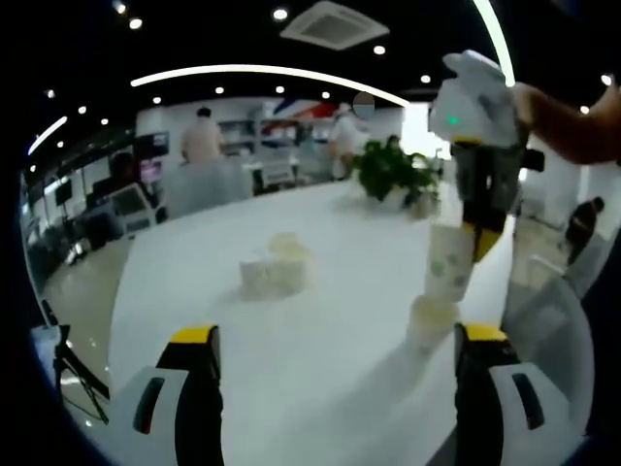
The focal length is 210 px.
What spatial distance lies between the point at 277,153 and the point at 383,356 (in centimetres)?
337.8

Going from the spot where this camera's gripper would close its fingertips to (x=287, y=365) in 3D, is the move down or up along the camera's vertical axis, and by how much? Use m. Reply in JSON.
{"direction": "down", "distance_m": 0.137}

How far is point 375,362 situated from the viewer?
0.267 m

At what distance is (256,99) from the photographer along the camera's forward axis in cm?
422.2

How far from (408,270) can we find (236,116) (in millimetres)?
5354

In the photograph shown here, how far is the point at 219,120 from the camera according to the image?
12.565ft

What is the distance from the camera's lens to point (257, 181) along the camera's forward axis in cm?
273.4

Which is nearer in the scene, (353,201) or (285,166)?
(353,201)

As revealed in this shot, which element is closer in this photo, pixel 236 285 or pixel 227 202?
pixel 236 285

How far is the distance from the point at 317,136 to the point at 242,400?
6.242 meters

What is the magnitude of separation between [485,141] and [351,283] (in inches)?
15.06

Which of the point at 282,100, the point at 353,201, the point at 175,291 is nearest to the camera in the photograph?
the point at 175,291

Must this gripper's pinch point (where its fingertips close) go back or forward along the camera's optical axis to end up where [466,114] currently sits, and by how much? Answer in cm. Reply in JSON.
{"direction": "back", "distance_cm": 2.1}

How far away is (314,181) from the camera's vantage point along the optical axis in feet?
7.200

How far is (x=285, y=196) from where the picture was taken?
112.0 centimetres

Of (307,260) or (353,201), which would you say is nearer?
(307,260)

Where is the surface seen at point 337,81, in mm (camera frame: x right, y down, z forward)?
(119, -3444, 3567)

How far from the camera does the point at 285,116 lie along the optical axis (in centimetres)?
488.2

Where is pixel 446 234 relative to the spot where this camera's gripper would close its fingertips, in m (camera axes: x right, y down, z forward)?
(0.124, -0.055, 0.071)

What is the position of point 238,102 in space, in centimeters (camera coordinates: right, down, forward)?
(-233.6, -340.1, 395.5)

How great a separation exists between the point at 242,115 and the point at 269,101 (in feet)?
2.846

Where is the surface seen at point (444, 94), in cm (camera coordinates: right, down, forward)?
(8.7, -11.1, 11.3)

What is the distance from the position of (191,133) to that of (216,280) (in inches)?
84.16

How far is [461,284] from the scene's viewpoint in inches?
7.82

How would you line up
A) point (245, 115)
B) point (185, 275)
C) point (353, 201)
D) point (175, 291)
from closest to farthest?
point (175, 291)
point (185, 275)
point (353, 201)
point (245, 115)

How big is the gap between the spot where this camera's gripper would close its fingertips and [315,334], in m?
0.224

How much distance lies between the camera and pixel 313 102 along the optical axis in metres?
5.267
